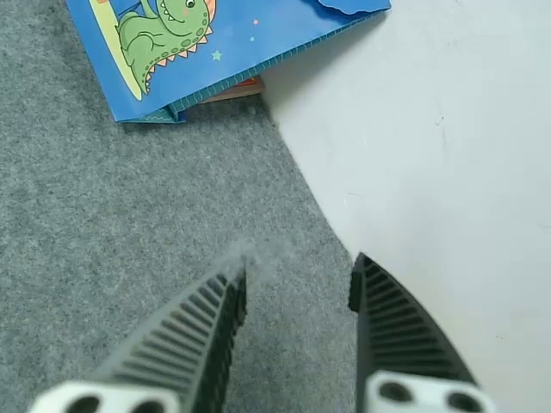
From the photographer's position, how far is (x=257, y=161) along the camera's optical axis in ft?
1.505

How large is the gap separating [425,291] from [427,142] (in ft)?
0.547

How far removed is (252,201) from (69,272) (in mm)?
195

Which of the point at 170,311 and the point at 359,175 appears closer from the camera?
the point at 170,311

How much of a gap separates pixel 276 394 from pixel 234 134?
0.280 m

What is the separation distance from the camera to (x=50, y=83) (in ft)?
1.151

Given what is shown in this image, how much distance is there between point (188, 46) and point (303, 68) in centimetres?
14.4

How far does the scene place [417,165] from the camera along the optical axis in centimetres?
39.3

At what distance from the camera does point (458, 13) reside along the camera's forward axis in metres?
0.325

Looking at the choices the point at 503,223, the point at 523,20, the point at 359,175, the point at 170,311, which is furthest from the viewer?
the point at 359,175

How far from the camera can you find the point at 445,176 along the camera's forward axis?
0.378 m

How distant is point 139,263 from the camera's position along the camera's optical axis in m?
0.341

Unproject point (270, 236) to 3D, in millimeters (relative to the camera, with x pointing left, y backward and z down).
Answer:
(4, -433, 32)

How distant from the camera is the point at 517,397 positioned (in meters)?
0.399

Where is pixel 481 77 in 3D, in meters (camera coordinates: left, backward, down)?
(-0.175, -0.330, -0.110)

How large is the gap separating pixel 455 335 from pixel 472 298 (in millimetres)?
53

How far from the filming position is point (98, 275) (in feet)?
1.047

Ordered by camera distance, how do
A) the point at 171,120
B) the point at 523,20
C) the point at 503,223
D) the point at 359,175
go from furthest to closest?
1. the point at 359,175
2. the point at 171,120
3. the point at 503,223
4. the point at 523,20

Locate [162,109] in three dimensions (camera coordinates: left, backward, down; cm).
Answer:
(10.5, -36.3, -9.1)

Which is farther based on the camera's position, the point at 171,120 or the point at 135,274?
the point at 171,120

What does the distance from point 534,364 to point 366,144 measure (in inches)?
10.76

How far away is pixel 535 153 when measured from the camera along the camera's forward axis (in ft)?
1.059
